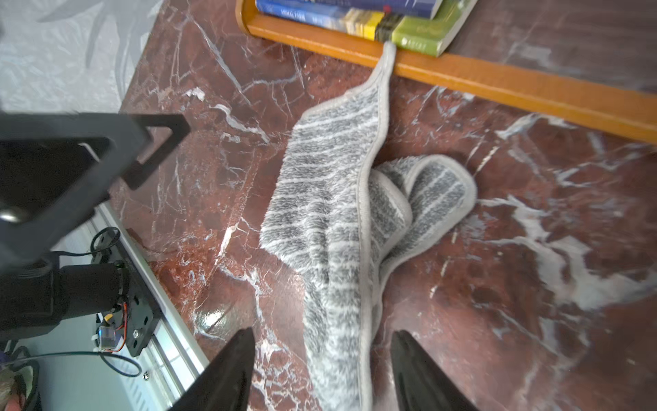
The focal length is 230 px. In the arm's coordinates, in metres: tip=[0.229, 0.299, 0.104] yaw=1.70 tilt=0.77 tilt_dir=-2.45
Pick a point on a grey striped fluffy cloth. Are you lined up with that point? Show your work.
Grey striped fluffy cloth: at (352, 219)
Spot straight below the gripper: (366, 306)
Error right in the picture ≈ -0.007 m
Error up in the picture ≈ 0.052 m
Picture right, in the arm's axes = (cos(yaw), sin(yaw)) = (cos(1.70), sin(1.70)) = (-0.129, 0.992)
Picture up, in the arm's axes = (-sin(yaw), cos(yaw)) = (-0.992, -0.129)
Move = error right × picture right + error up × picture up = -0.007 × (-0.129, 0.992) + 0.052 × (-0.992, -0.129) = (-0.051, -0.014) m
Goal = tip + move = (0.229, 0.299) + (-0.051, -0.014) = (0.178, 0.285) m
Distance to move = √((-0.051)² + (-0.014)²) = 0.053 m
Lined up (within 0.02 m)? 0.053 ≥ 0.02, so no
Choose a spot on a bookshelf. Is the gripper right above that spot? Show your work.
Bookshelf: at (546, 99)
Spot straight below the gripper: (366, 306)
Error right in the picture ≈ 0.104 m
Error up in the picture ≈ 0.113 m
Picture right, in the arm's axes = (cos(yaw), sin(yaw)) = (cos(1.70), sin(1.70)) = (-0.129, 0.992)
Picture up, in the arm's axes = (-sin(yaw), cos(yaw)) = (-0.992, -0.129)
Move = error right × picture right + error up × picture up = 0.104 × (-0.129, 0.992) + 0.113 × (-0.992, -0.129) = (-0.126, 0.089) m
Goal = tip + move = (0.229, 0.299) + (-0.126, 0.089) = (0.103, 0.388) m
Distance to move = √((-0.126)² + 0.089²) = 0.154 m
Lined up (within 0.02 m)? 0.154 ≥ 0.02, so no
